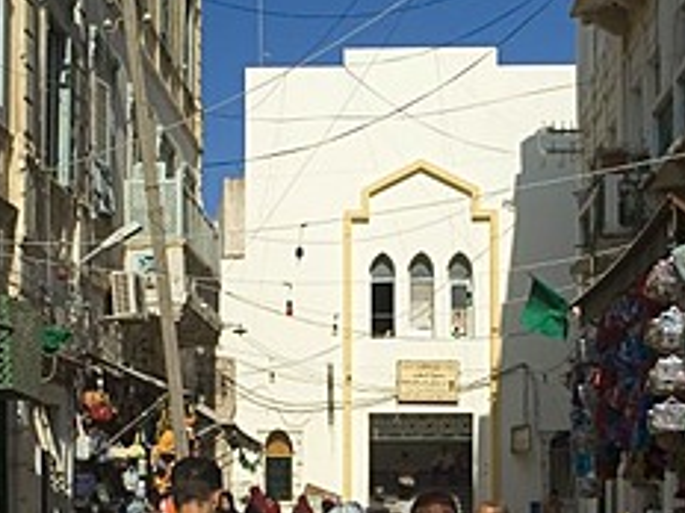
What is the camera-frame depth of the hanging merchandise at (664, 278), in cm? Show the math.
Opposite edges: (662, 258), (662, 307)
Actual size across the line of sight ≈ 33.0 cm
Size in pixels = 307 − 258 = 49 px
Focal length ≈ 1550 px
Distance = focal length × actual size ÷ size in pixels = 1550 × 33.0 ÷ 49 = 1043.9 cm
